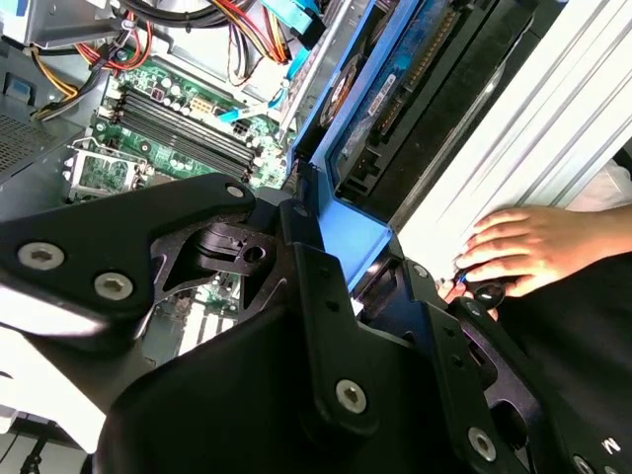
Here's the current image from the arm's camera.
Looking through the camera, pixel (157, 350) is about 40.2 centimetres away.
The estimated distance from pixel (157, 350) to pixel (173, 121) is 23.1 centimetres.
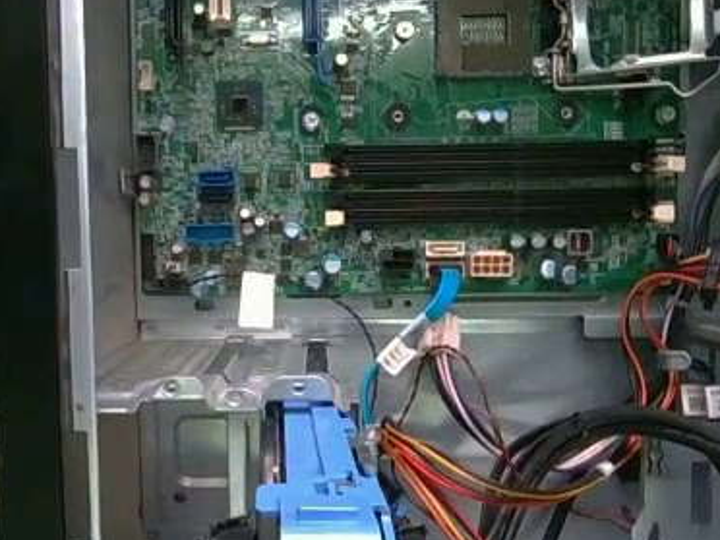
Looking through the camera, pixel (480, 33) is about 35.3 centimetres away.
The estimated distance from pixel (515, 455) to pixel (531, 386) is 5.2 centimetres.
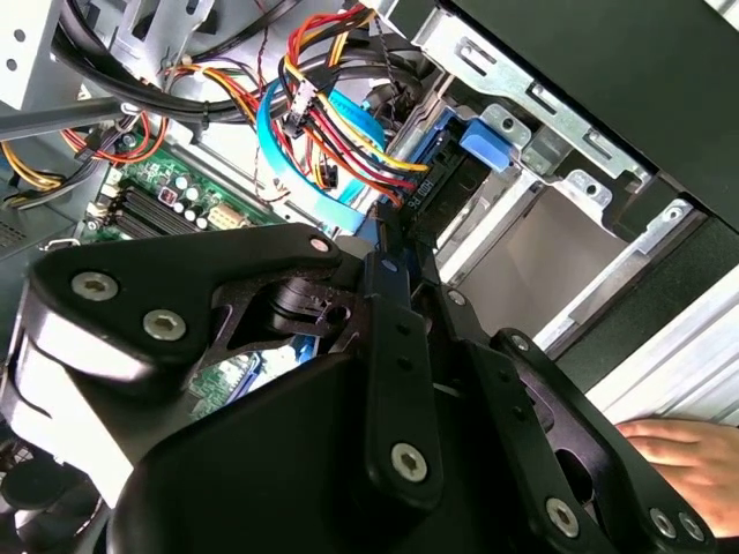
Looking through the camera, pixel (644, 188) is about 13.9 centimetres away.
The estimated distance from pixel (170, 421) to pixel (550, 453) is 6.5 centimetres.
